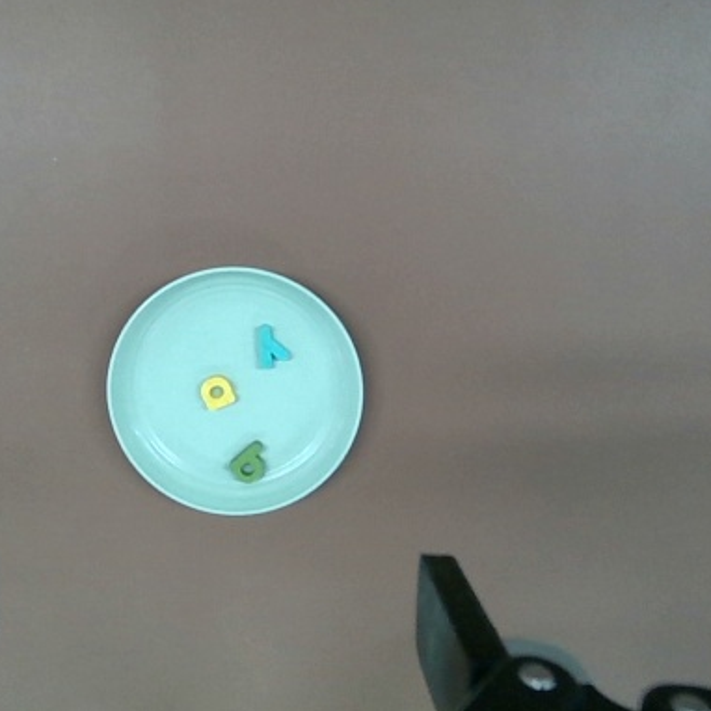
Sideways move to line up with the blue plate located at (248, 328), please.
Right by 0.6 centimeters

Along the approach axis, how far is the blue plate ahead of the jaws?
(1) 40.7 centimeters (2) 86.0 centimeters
(1)

